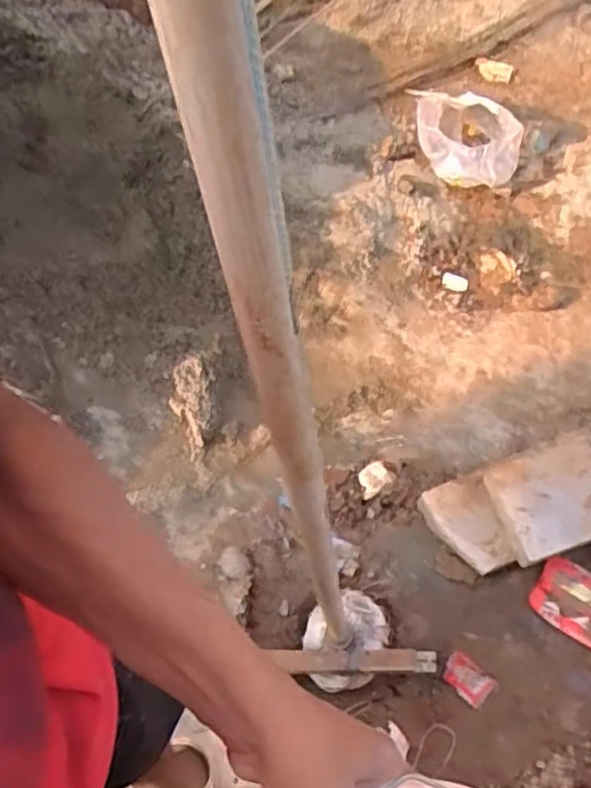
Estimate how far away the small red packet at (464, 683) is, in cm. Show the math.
Endpoints: (444, 660), (487, 698)
True span ≈ 11.5 cm
Span in the image = sqrt((487 - 444)^2 + (698 - 660)^2) = 57 px
Focal length ≈ 710 px
Depth = focal length * true span / span in the image = 710 * 11.5 / 57 = 143.2 cm
